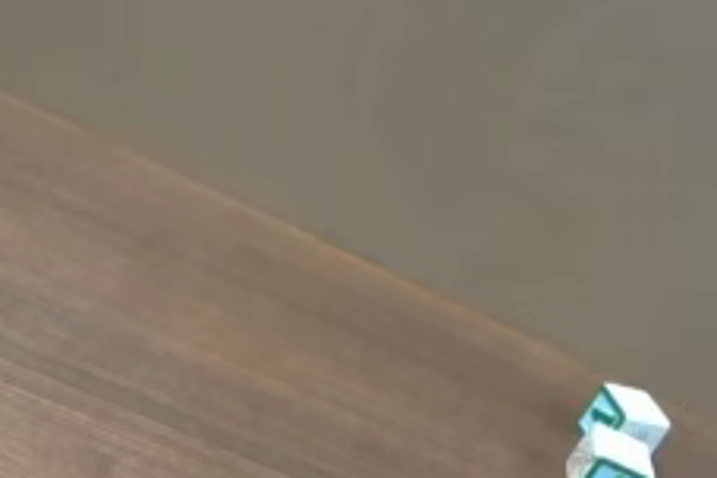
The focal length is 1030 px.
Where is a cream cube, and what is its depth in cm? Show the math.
Pixel: (621, 410)
Endpoints: (592, 405), (667, 427)
Size in the image = √((667 - 592)² + (427 - 405)²) = 78 px
Physical size ≈ 4.0 cm
Depth = focal length · physical size / size in the image = 1030 · 4.0 / 78 = 52.8 cm
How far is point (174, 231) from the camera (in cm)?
56.9
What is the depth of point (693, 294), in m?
0.609
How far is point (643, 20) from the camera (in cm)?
55.0
